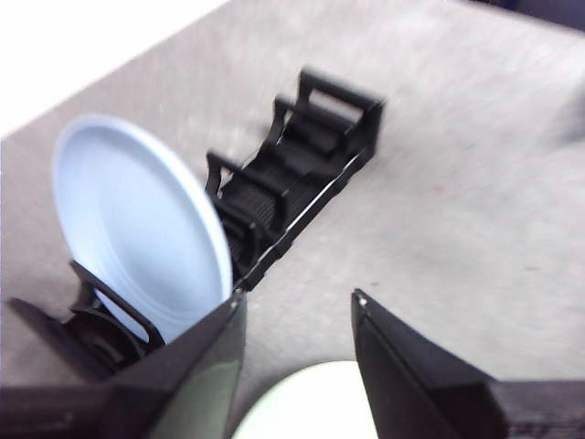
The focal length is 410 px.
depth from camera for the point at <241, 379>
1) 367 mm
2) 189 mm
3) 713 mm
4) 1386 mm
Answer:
1
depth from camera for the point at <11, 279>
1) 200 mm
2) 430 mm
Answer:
2
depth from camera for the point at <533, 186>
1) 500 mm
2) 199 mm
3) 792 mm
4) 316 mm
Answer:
1
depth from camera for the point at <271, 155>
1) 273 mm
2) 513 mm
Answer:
2
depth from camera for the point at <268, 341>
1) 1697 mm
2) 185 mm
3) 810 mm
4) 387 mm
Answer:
4
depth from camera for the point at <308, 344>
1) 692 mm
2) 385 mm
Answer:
2
